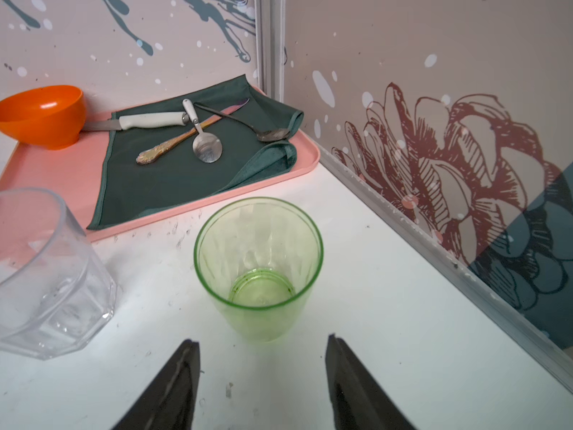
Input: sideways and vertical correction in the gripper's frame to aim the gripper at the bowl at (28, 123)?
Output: left: 11.4 inches, up: 1.9 inches
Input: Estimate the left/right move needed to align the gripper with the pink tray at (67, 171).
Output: left: 10.2 inches
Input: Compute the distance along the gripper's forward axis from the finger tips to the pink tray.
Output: approx. 9.6 inches
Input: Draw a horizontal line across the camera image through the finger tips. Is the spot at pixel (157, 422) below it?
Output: yes
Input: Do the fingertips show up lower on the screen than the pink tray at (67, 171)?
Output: yes
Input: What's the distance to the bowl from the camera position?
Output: approx. 11.7 inches
